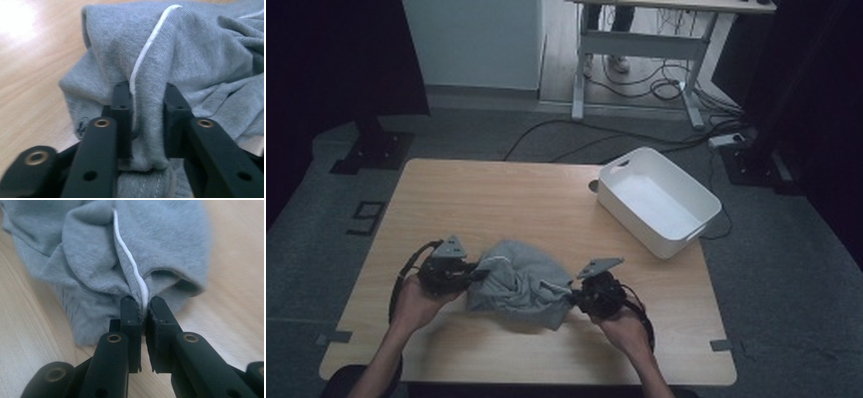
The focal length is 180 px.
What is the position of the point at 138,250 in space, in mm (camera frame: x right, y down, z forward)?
(3, -28, 104)

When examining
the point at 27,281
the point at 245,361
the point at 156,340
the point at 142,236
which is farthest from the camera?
the point at 27,281

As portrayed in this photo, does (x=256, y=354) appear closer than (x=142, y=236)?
No

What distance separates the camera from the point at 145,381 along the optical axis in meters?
0.14

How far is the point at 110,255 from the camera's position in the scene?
0.12 m

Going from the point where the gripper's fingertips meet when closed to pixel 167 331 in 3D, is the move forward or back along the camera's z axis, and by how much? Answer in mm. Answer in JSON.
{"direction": "back", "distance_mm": 36}

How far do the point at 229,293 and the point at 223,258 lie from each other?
38 millimetres

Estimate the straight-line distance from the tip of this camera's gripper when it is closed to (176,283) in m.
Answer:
0.04

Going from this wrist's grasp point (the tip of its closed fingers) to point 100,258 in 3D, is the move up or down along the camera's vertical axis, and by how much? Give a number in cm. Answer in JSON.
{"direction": "up", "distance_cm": 3.3}

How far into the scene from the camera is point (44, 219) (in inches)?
6.57

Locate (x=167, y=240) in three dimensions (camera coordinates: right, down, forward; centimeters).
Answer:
(2.3, -3.8, 11.6)

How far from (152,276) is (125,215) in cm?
5.1

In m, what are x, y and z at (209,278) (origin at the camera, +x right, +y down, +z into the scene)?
(0.072, -0.019, 0.169)

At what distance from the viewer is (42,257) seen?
0.17 m

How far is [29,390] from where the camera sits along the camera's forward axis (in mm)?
49

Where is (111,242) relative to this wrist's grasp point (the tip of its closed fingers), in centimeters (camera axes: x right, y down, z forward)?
(-1.9, -4.7, 1.4)

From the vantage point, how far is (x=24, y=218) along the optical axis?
167mm

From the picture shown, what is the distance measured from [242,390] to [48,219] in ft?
0.62

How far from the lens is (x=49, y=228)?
16.5 cm

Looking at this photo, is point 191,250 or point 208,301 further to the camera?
point 208,301

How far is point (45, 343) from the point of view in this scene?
0.504 ft

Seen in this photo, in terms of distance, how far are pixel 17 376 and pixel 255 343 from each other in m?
0.19

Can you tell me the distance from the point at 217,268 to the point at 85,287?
0.410 ft

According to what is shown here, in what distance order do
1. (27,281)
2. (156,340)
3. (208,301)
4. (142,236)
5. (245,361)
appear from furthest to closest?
(27,281), (208,301), (245,361), (142,236), (156,340)

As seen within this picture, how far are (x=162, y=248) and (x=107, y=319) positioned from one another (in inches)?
2.40

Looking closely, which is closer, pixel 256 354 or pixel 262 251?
pixel 256 354

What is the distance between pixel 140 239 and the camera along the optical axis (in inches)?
4.31
